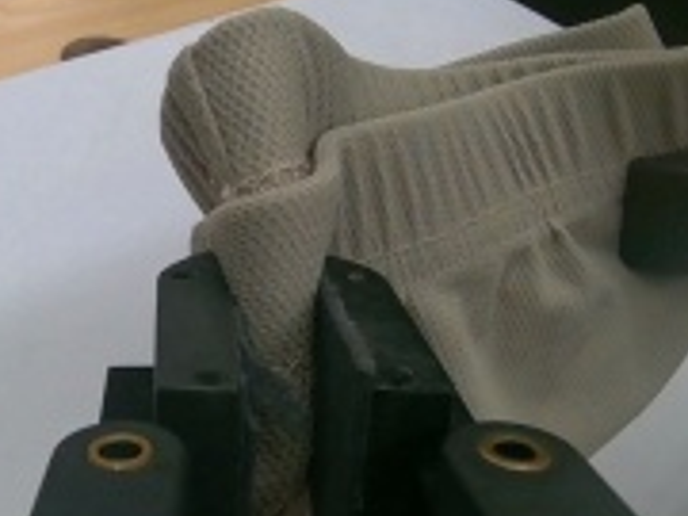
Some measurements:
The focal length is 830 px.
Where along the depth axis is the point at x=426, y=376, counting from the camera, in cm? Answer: 8.2cm
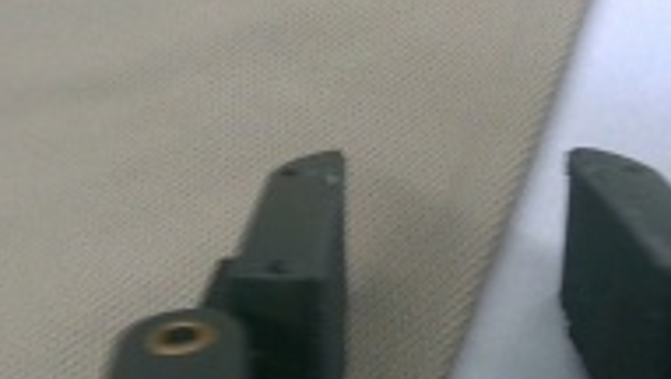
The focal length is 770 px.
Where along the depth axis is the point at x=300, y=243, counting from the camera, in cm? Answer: 7.9cm
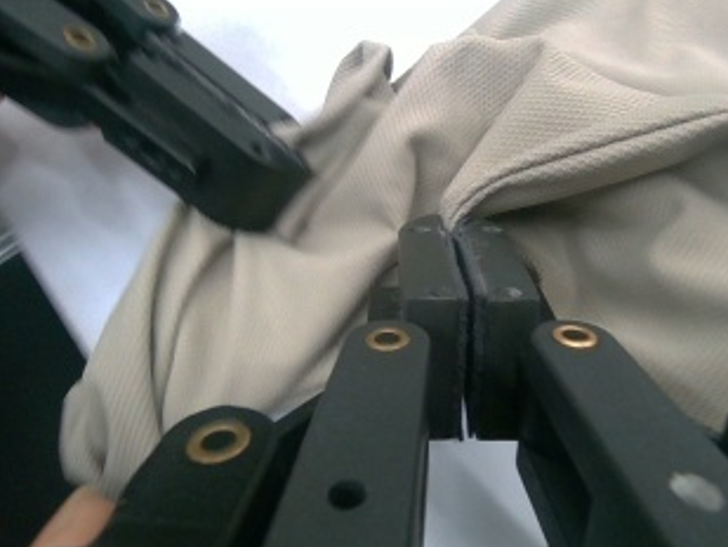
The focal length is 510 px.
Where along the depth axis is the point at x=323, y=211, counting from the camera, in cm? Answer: 13.4cm
